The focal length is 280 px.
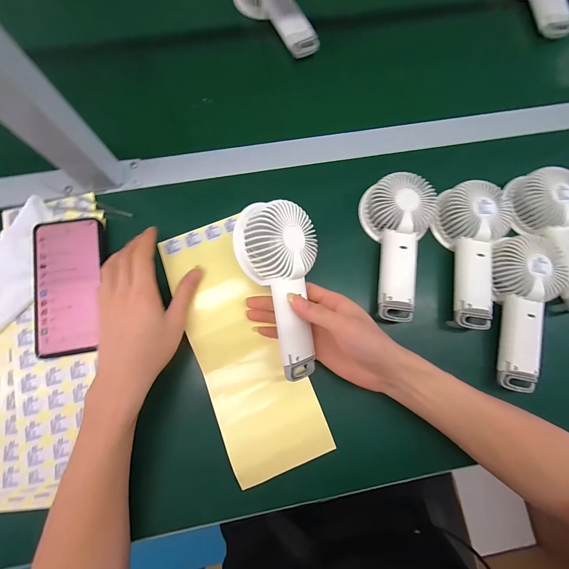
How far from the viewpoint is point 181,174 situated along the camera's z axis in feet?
1.348

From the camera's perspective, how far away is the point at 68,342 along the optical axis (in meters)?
0.317

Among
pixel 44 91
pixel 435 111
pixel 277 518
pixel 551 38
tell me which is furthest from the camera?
pixel 435 111

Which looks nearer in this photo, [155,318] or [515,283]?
[155,318]

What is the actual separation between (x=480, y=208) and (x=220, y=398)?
0.374 meters

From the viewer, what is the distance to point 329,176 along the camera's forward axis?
1.517 feet

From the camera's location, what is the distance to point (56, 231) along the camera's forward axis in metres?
0.337

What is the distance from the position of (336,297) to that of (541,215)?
288 mm

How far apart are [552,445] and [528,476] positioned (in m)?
0.037

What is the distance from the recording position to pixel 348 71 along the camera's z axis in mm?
674

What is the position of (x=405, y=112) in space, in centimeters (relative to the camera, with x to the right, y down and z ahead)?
(28.2, -40.2, 65.6)

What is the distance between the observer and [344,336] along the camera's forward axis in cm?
26.3

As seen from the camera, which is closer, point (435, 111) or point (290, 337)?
point (290, 337)

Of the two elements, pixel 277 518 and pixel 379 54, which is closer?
pixel 277 518

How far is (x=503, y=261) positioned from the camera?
1.090 ft

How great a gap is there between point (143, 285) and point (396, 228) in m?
0.287

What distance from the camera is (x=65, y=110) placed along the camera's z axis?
0.278m

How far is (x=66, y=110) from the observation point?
0.279 meters

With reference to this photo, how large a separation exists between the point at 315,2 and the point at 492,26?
495 millimetres

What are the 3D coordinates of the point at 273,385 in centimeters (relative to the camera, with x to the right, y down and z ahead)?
(-1.3, 11.6, 32.3)

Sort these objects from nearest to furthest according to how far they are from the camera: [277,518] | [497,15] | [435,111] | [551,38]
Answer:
[277,518] < [551,38] < [497,15] < [435,111]

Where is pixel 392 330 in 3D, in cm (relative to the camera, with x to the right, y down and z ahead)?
(13.9, 6.0, 36.2)

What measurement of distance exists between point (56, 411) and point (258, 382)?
8.72 inches
